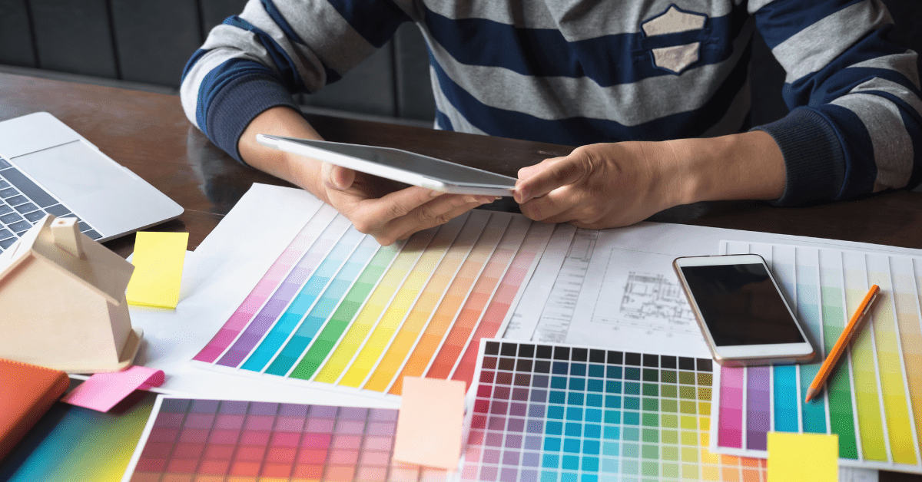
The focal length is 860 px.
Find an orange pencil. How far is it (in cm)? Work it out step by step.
Location: (842, 343)
Edges: (806, 401), (877, 285)
Size in the image = sqrt((877 - 806)^2 + (401 - 285)^2) = 136 px
Actual size ≈ 8.3 cm
Depth = focal length * actual size / size in the image = 860 * 8.3 / 136 = 52.5 cm
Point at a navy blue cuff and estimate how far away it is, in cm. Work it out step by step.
Location: (807, 156)
Edges: (796, 109), (819, 200)
Size in the image = sqrt((819 - 796)^2 + (200 - 109)^2) = 94 px
Actual size ≈ 7.6 cm
Depth = focal length * actual size / size in the image = 860 * 7.6 / 94 = 69.5 cm
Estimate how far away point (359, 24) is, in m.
0.872
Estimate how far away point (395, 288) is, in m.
0.595
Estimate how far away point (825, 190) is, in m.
0.684
